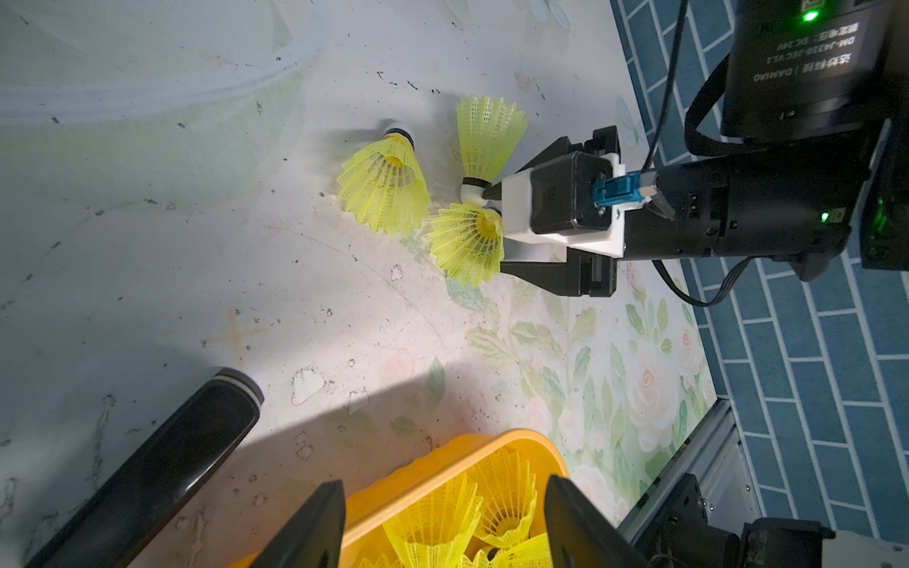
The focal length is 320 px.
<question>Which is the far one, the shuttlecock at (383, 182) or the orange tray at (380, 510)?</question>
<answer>the shuttlecock</answer>
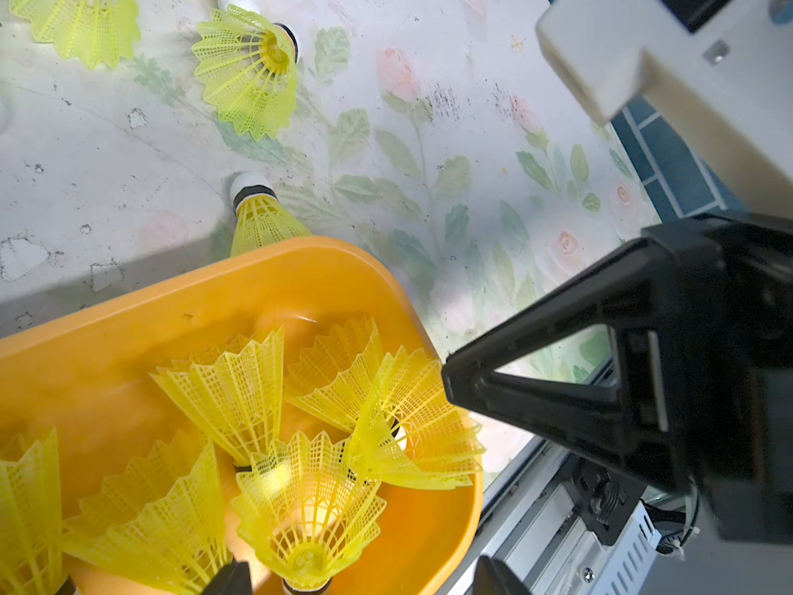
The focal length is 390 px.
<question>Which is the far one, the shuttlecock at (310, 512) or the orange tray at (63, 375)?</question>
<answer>the shuttlecock</answer>
